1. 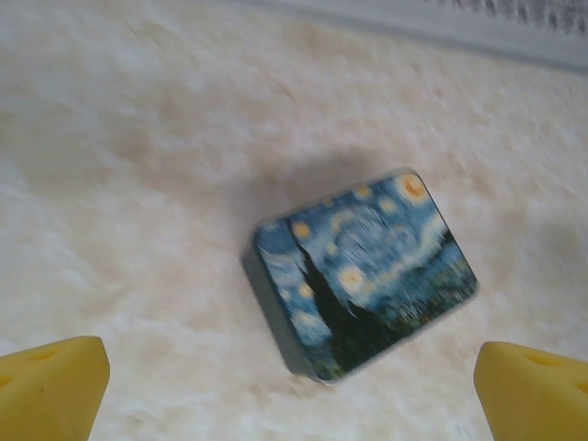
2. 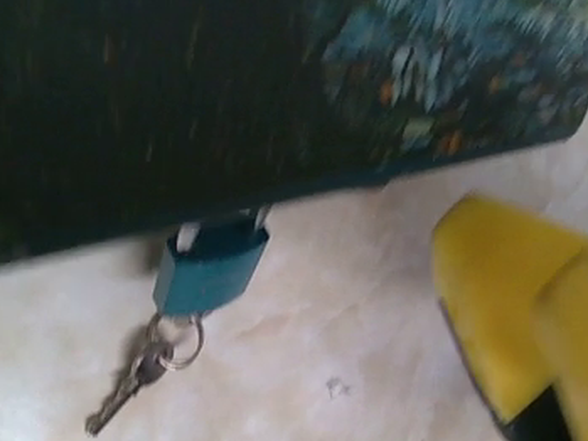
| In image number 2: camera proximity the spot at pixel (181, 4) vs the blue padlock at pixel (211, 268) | the spot at pixel (181, 4) |
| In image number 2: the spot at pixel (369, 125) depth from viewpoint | 105 millimetres |
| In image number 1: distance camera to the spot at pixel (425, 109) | 486 millimetres |
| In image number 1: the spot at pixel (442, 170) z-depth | 460 millimetres |
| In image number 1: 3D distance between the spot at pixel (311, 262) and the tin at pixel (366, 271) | 47 millimetres |
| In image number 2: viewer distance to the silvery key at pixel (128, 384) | 167 millimetres |
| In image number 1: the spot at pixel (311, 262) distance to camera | 286 millimetres |
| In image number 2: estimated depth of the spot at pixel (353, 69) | 101 millimetres |
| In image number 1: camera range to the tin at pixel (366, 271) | 297 millimetres |
